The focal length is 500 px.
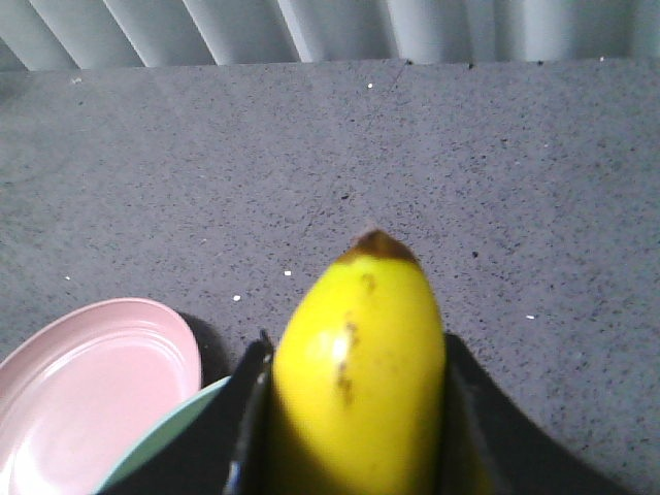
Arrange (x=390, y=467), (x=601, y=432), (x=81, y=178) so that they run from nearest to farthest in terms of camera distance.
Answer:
1. (x=390, y=467)
2. (x=601, y=432)
3. (x=81, y=178)

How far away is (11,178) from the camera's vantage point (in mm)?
662

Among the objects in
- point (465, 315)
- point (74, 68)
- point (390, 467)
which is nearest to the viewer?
point (390, 467)

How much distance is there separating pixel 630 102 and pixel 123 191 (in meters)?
0.493

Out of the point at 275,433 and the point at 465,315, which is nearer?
the point at 275,433

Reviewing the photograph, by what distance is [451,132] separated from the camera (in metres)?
0.448

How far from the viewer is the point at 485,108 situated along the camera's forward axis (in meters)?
0.453

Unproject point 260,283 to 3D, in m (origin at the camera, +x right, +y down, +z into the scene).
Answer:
(-0.058, 0.037, 0.399)

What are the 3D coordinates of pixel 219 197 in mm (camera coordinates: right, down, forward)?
(-112, -38, 493)

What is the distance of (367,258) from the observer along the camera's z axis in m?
0.105

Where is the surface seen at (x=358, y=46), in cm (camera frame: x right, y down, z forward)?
(2.8, -21.7, 57.9)

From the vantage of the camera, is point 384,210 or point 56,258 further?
point 56,258

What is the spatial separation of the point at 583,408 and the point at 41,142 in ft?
2.388

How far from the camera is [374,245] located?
0.355ft

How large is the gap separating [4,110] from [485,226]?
2.715ft

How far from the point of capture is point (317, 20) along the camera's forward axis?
1.874ft

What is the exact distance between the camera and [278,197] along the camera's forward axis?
1.520 feet

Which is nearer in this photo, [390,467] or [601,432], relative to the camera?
[390,467]

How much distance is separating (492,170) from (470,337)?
150mm

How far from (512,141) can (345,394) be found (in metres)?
0.371

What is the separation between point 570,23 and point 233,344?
398mm

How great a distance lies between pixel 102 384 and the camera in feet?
1.228

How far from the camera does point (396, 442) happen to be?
8.9cm
